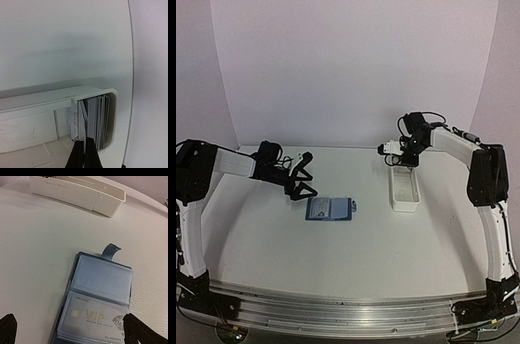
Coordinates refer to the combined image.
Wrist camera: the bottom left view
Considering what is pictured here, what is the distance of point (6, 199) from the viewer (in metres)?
0.283

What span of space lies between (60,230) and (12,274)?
13.0cm

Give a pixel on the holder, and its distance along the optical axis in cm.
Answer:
(100, 283), 19.8 cm

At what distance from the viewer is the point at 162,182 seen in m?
0.510

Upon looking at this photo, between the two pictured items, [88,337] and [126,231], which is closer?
[88,337]

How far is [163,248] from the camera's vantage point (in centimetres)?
31.3

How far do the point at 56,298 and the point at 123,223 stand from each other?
0.258 metres

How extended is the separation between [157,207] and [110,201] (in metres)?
0.377

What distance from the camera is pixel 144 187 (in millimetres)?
564

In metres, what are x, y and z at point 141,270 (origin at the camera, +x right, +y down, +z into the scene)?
(0.120, 0.021, 0.245)

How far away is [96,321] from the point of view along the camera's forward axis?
6.23 inches

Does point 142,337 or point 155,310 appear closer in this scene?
point 142,337

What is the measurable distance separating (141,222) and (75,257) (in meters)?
0.259

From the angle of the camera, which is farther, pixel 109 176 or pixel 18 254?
pixel 109 176

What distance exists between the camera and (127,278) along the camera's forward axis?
209mm

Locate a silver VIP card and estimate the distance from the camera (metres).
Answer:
(95, 316), 0.162 metres

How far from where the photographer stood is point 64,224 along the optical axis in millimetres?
266

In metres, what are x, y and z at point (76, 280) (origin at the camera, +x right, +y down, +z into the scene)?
(-0.011, 0.032, 0.192)

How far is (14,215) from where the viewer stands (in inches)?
9.88
